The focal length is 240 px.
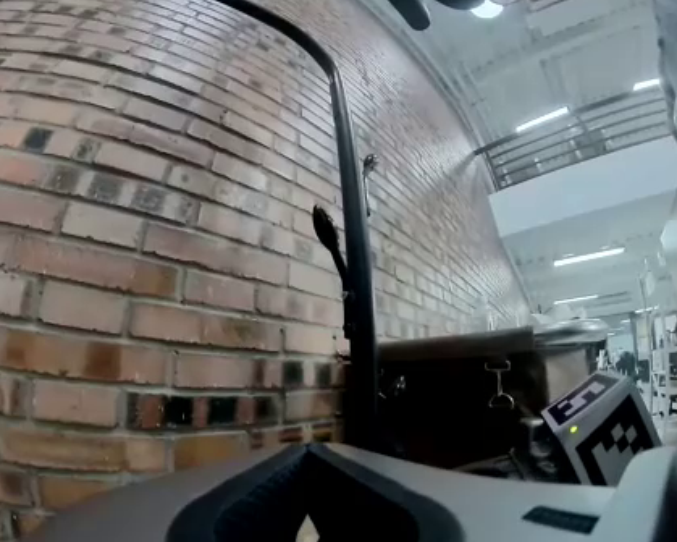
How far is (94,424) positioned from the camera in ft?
0.57

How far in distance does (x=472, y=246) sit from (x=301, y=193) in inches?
57.87

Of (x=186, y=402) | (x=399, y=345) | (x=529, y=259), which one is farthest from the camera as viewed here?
(x=529, y=259)

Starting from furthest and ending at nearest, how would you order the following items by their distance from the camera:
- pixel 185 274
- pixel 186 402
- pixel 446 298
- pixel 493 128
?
1. pixel 493 128
2. pixel 446 298
3. pixel 185 274
4. pixel 186 402

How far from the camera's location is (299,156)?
1.942 feet

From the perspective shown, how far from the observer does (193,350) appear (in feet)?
0.99

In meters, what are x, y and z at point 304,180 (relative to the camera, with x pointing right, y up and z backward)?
(-0.077, 0.216, -0.576)

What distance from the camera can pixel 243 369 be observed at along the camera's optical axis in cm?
34.5

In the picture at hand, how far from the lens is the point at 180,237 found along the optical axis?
0.34 m

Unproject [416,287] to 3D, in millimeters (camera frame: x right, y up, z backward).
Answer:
(267, -51, -836)

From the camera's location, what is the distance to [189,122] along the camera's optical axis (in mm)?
403

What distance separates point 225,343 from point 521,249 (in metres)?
4.13

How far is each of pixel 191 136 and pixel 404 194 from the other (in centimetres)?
78.2

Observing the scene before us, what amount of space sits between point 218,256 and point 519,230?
358.6cm

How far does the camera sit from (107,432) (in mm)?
182

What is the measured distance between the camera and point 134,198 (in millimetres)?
301

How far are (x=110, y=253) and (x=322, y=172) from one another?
0.51 m

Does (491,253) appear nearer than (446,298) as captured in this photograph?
No

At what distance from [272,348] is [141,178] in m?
0.36

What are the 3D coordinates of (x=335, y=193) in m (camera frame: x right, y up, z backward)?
(-0.006, 0.204, -0.647)

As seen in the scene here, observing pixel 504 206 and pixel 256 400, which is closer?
pixel 256 400

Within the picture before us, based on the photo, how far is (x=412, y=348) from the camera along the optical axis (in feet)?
1.15

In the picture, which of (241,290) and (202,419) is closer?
(202,419)
